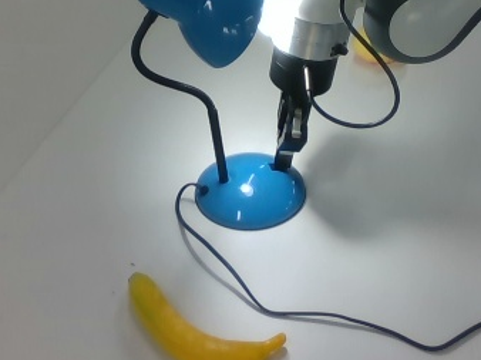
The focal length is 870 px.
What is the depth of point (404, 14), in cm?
80.6
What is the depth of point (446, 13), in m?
0.805
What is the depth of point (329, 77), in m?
0.971
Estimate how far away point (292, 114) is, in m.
0.980
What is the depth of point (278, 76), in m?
0.971
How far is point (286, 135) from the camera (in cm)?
97.6
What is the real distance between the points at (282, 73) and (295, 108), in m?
0.045
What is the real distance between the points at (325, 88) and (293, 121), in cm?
5.1
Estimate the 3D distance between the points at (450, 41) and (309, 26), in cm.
15.6
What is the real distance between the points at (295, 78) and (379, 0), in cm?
16.9
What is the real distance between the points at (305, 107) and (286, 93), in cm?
2.7
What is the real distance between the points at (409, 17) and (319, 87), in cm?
18.6
